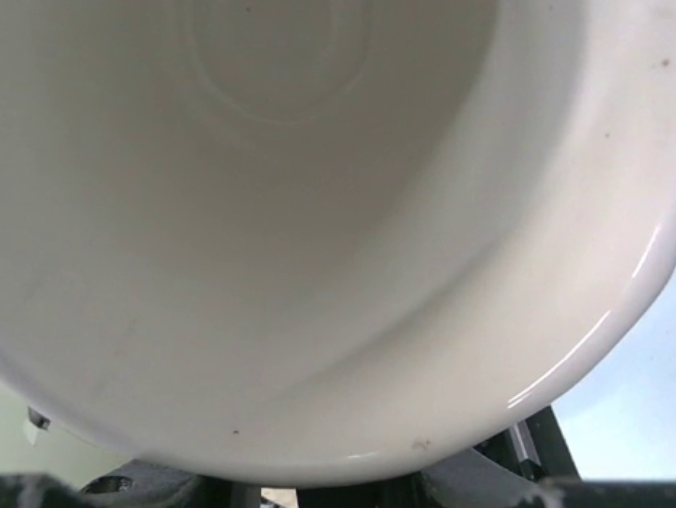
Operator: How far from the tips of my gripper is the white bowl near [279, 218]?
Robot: about 2.0 inches
